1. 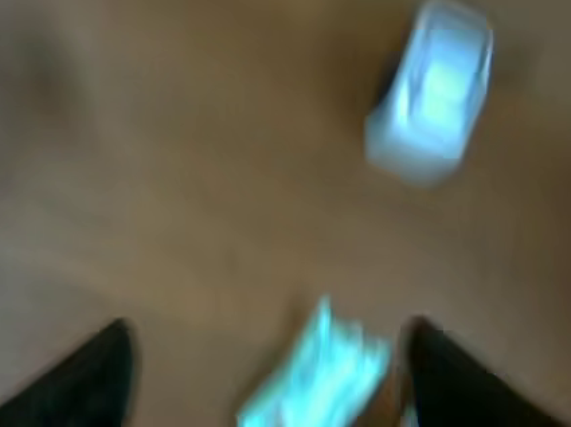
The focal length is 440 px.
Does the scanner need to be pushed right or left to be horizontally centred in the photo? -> left
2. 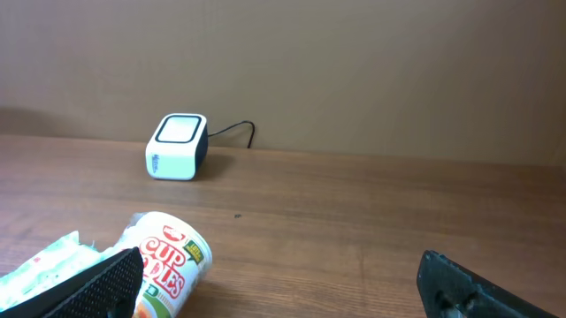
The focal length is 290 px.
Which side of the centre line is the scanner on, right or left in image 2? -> left
